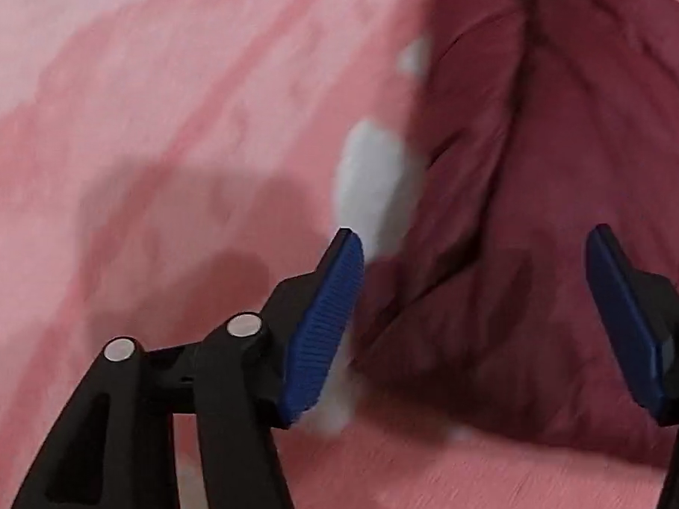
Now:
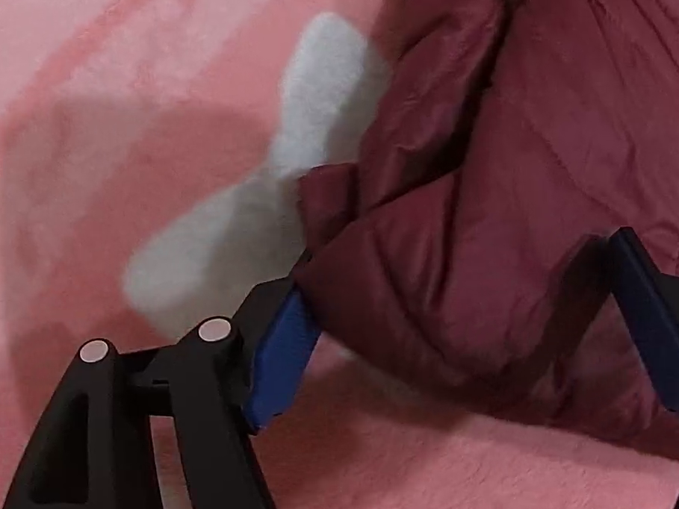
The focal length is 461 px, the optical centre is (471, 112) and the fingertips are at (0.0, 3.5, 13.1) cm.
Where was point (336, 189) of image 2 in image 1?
[386, 280]
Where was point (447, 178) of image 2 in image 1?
[471, 273]
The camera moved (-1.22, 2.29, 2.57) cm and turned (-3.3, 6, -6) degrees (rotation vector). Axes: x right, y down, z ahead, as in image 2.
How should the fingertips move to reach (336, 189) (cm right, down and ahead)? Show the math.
In image 1: (386, 280)
Lens distortion: too large to triangulate
Depth ≈ 11.7 cm
Right of the camera ≈ -3.6 cm
Down from the camera ≈ 2.1 cm
From the fingertips = (right, down, depth) − fingertips = (-3.6, 2.1, 11.7) − (0.0, 3.5, 13.1) = (-3.6, -1.4, -1.4) cm
Between the fingers? maybe
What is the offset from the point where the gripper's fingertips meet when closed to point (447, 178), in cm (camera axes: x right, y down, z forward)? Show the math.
In image 1: (471, 273)
Lens distortion: too large to triangulate
Depth ≈ 11.2 cm
Right of the camera = (x − centre x) × depth ÷ focal length = (447 − 471) × 11.2 ÷ 461 = -0.6 cm
Down from the camera = (y − centre y) × depth ÷ focal length = (178 − 112) × 11.2 ÷ 461 = 1.6 cm
From the fingertips = (right, down, depth) − fingertips = (-0.6, 1.6, 11.2) − (0.0, 3.5, 13.1) = (-0.6, -1.9, -1.9) cm
Between the fingers? no
